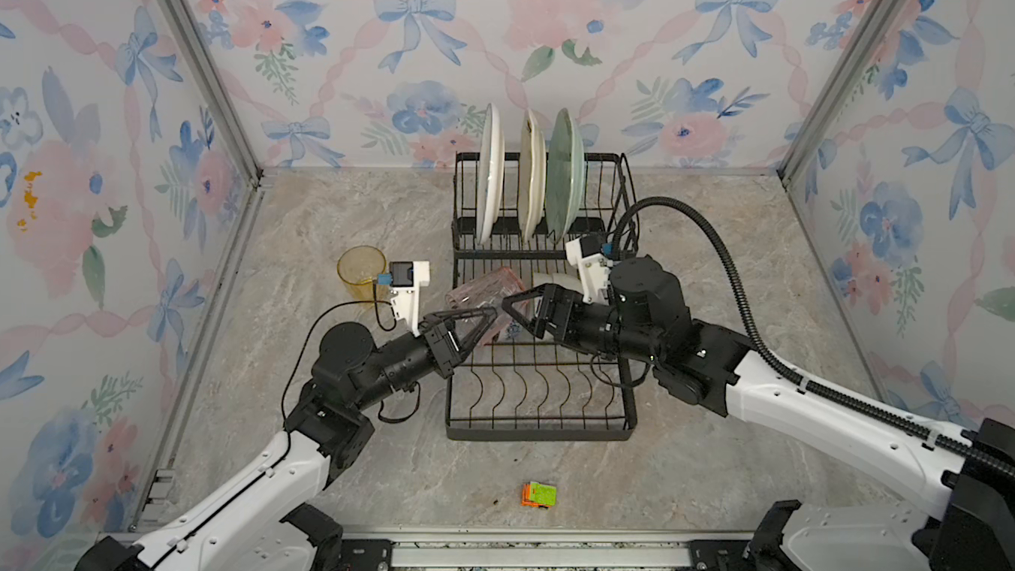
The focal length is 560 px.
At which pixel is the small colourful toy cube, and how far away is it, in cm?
(533, 493), 79.3 cm
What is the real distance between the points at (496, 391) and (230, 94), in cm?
76.8
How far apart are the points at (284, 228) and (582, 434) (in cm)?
69.3
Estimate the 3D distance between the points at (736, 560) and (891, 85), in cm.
80.8
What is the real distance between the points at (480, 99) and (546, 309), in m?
0.59
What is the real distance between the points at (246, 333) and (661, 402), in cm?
71.4
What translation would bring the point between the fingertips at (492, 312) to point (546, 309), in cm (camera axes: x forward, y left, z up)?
-6.2, -6.2, 1.2
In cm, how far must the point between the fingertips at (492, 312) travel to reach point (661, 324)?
22.4
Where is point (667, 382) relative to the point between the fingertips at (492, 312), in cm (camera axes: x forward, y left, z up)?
-13.9, -18.1, -5.3
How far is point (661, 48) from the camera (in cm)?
104.7
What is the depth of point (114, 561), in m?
0.42
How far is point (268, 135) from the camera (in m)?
1.19
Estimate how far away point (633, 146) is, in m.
1.23
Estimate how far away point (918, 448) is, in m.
0.45
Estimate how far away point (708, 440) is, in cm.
87.2
